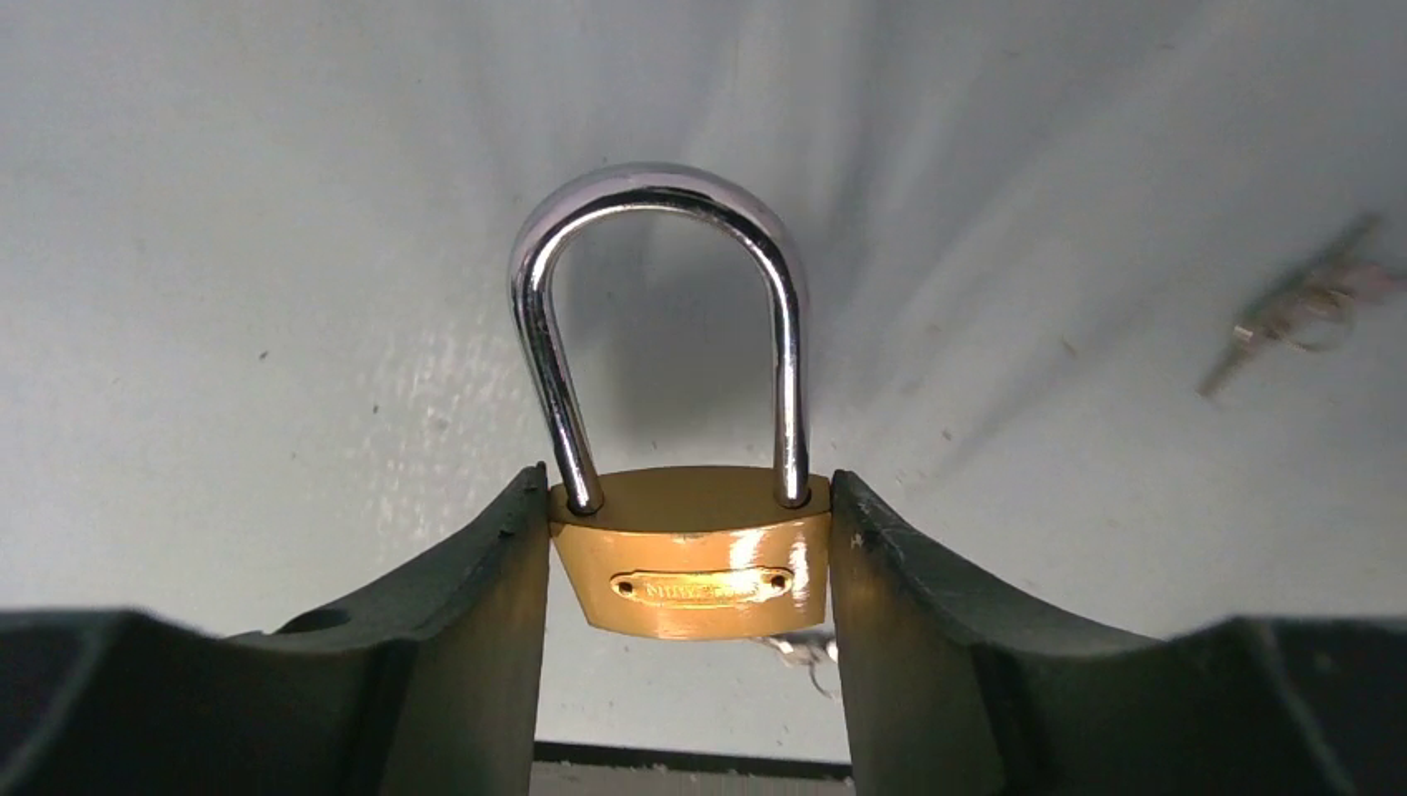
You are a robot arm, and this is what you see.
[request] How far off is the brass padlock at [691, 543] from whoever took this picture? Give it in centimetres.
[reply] approx. 12.8 centimetres
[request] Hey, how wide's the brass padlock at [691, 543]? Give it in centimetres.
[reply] approx. 4.4 centimetres
